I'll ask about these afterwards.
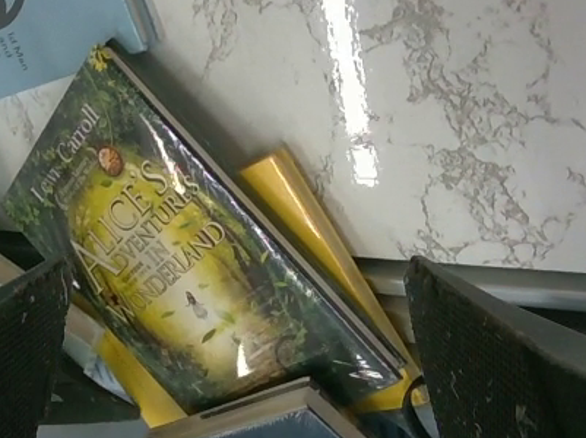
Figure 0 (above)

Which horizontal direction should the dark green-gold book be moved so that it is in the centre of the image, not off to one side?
right
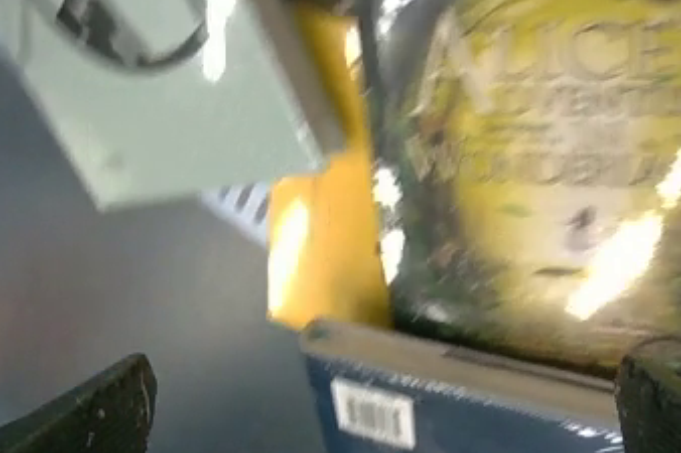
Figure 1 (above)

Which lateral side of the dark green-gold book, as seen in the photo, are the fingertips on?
left
